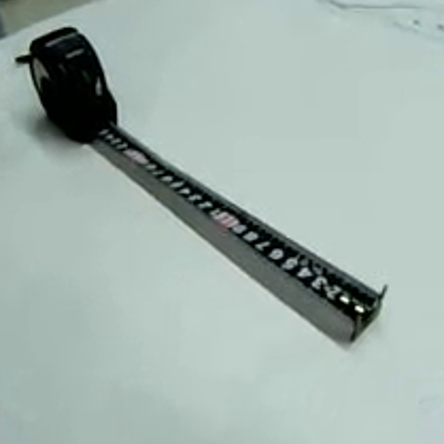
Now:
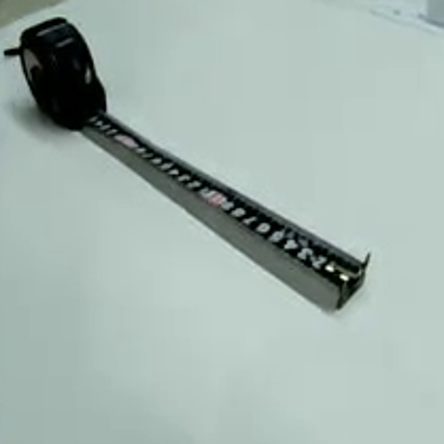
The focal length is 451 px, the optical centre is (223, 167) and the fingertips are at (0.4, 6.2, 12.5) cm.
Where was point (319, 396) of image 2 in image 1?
[329, 431]
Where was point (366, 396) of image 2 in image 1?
[377, 432]
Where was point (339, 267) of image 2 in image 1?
[354, 298]
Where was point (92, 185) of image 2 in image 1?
[101, 201]
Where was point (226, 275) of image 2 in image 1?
[236, 299]
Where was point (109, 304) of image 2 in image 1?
[115, 328]
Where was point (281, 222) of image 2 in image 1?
[295, 248]
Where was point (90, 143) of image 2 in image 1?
[100, 157]
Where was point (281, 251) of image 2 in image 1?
[294, 279]
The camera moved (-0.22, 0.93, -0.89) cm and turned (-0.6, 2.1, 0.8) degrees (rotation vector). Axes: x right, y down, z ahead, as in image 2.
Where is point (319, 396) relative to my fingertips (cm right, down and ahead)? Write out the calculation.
Match in image 1: (329, 431)
Lens distortion: too large to triangulate
Depth ≈ 17.8 cm
Right of the camera ≈ 4.3 cm
Down from the camera ≈ 10.1 cm
Offset = (right, down, depth) − fingertips = (4.3, 10.1, 17.8) − (0.4, 6.2, 12.5) = (3.9, 3.9, 5.3) cm
Would the fingertips close on that exact spot? no
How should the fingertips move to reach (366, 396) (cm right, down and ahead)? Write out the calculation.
Match in image 1: (377, 432)
Lens distortion: too large to triangulate
Depth ≈ 17.6 cm
Right of the camera ≈ 6.4 cm
Down from the camera ≈ 10.2 cm
Offset = (right, down, depth) − fingertips = (6.4, 10.2, 17.6) − (0.4, 6.2, 12.5) = (6.0, 4.0, 5.1) cm
Would the fingertips close on that exact spot? no
